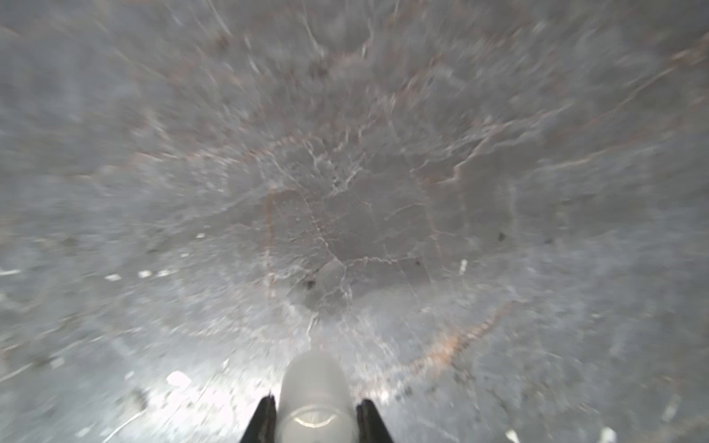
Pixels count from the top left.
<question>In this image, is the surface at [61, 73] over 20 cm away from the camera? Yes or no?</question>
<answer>no</answer>
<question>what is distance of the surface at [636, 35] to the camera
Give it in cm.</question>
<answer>13.9 cm</answer>
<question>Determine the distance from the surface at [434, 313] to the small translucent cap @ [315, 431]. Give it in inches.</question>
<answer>3.1 in</answer>
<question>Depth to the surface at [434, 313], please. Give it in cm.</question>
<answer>13.9 cm</answer>
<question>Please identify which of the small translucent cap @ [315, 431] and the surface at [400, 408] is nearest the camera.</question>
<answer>the small translucent cap @ [315, 431]</answer>
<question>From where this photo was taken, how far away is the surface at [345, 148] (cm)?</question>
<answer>12.5 cm</answer>
